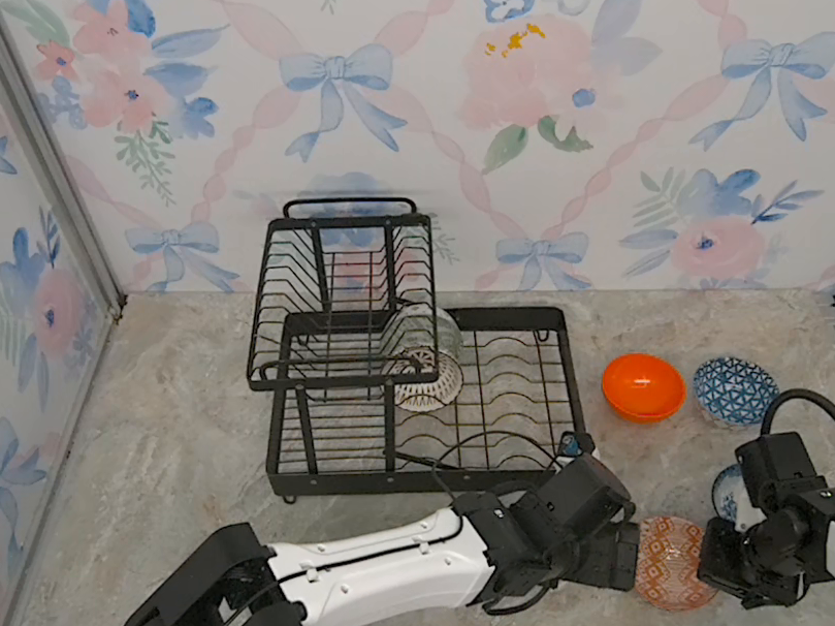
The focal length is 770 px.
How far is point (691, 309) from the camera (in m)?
1.22
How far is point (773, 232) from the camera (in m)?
1.17
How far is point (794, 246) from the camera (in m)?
1.19
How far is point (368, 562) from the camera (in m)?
0.53
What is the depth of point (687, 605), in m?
0.89
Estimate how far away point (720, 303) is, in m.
1.22
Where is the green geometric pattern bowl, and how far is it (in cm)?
(444, 332), 110.2 cm
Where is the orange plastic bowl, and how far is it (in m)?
(641, 388), 1.068 m
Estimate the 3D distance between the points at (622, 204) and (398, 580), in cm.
77.6
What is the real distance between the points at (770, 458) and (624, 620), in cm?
28.8
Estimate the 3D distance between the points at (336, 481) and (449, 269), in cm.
43.2
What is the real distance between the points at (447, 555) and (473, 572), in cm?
2.5
